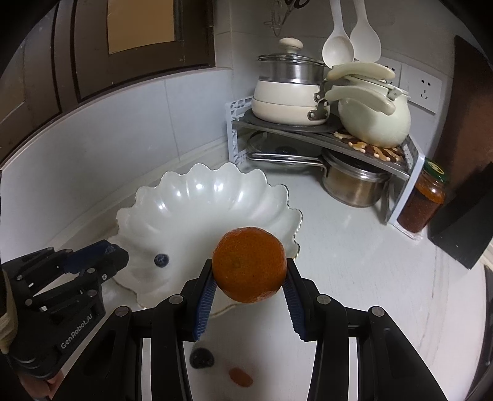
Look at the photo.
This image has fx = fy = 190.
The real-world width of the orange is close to 0.040 meters.
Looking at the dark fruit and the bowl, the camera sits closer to the dark fruit.
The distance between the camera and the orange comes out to 0.092 meters.
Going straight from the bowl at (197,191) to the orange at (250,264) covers 0.282 meters.
